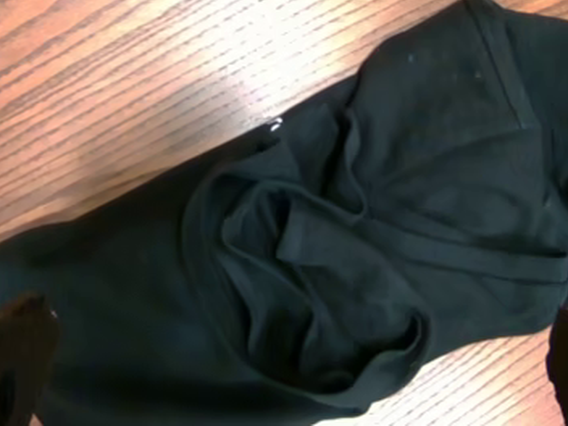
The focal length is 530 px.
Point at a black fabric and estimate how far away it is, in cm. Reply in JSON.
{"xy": [368, 239], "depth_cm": 28.4}
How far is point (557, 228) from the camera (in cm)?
30.0
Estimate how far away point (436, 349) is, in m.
0.298
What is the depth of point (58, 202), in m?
0.297
